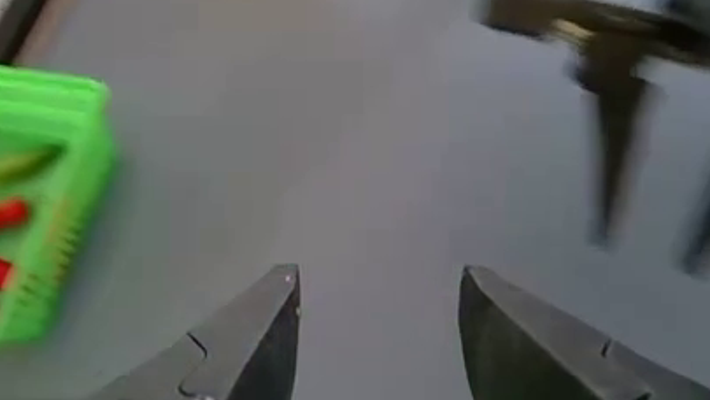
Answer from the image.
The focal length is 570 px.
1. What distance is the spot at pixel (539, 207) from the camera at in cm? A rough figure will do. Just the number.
34
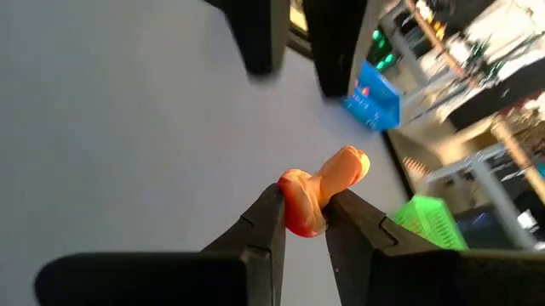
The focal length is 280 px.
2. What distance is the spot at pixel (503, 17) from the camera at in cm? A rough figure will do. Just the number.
273
